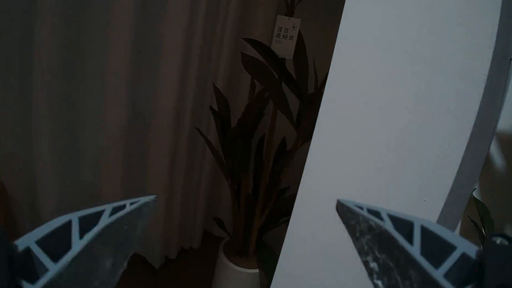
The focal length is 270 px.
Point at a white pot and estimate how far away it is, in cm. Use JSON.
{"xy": [237, 284], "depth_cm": 91.7}
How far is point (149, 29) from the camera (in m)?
0.845
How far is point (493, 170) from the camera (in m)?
0.658
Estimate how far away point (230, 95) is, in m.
1.125
